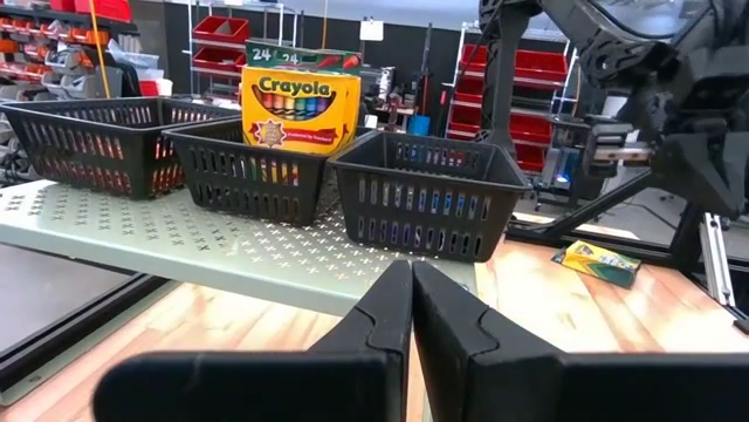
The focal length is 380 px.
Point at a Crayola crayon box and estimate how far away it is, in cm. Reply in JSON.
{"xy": [300, 104], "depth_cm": 27.1}
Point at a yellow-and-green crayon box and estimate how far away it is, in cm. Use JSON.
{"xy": [591, 259], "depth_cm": 58.9}
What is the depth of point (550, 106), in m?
3.912
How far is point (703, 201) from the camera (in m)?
0.317
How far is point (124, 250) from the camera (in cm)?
20.0
